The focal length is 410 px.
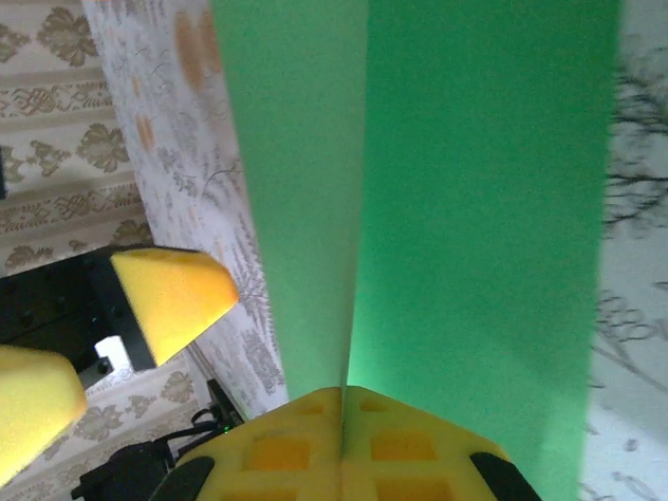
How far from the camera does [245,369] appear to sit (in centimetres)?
34.8

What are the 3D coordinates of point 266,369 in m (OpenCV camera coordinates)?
(-0.047, 0.084, 0.291)

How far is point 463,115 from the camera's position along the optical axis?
8.9 centimetres

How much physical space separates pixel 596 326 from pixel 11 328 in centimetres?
19.6

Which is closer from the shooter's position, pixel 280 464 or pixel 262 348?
pixel 280 464

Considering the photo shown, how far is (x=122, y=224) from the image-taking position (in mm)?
614

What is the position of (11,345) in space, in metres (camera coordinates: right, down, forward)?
(-0.126, 0.037, 0.159)

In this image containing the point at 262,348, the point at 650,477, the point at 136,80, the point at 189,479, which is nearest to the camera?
the point at 189,479

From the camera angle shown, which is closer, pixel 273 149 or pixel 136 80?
pixel 273 149

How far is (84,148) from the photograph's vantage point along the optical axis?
0.56 metres

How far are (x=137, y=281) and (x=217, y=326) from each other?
21.2 centimetres

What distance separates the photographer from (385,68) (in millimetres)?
104

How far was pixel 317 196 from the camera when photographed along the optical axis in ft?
0.51

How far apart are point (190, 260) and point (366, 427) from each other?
0.454 ft

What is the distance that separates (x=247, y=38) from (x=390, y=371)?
140 millimetres

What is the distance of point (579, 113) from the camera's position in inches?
2.74

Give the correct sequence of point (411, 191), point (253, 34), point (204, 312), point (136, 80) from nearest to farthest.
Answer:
point (411, 191) → point (253, 34) → point (204, 312) → point (136, 80)

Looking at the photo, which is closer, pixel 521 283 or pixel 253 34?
pixel 521 283

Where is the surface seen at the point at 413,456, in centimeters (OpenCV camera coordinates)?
(1.4, 3.6, 7.1)

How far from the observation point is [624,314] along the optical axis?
0.07m

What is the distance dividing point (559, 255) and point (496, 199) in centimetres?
1.7

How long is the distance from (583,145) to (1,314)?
19.8 centimetres

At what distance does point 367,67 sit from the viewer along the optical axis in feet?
0.36
